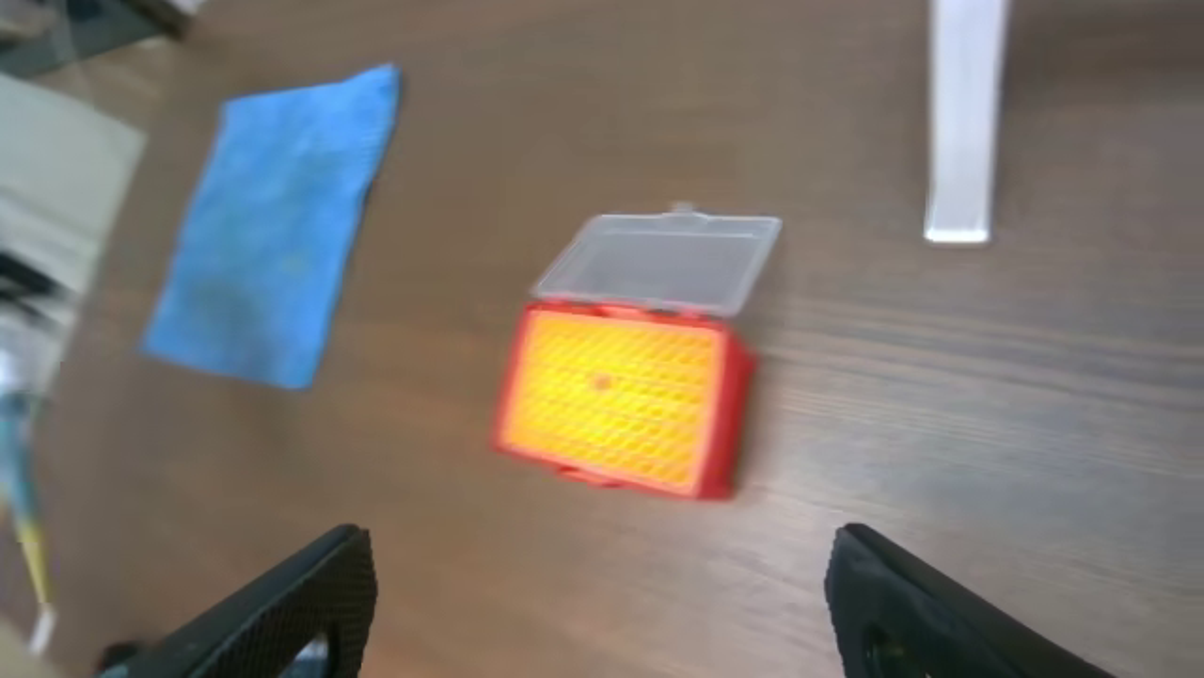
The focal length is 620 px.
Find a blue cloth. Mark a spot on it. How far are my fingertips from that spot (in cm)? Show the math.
Where the fingertips would meet: at (599, 533), depth: about 9.9 cm
Blue cloth: at (239, 322), depth: about 59.3 cm
Ahead = object depth - fingertip depth = 59.3 - 9.9 = 49.4 cm
Right of the fingertips: about -34.6 cm
Down from the fingertips: about -5.1 cm
Distance = sqrt(ahead^2 + right^2 + down^2) = sqrt(49.4^2 + (-34.6)^2 + (-5.1)^2) = 60.5 cm
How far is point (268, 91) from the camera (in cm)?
68.8
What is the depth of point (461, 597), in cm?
39.6
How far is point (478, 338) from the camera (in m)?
0.446
